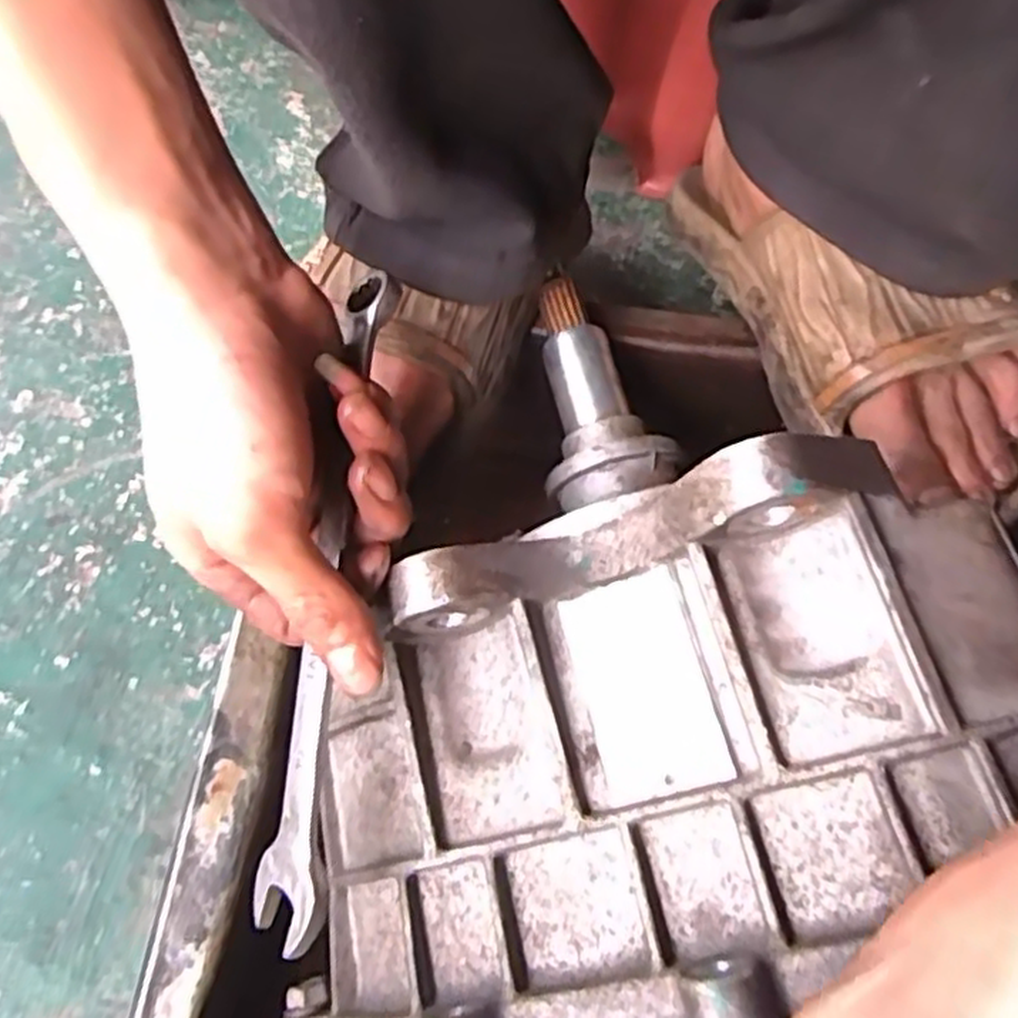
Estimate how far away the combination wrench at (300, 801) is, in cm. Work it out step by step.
Edges: (361, 283), (283, 958)
Physical span across the view ≈ 20.4 cm
Apparent span = sqrt((361 - 283)^2 + (958 - 283)^2) = 679 px
Focal length ≈ 850 px
Distance from the camera = focal length * physical span / apparent span = 850 * 20.4 / 679 = 25.5 cm
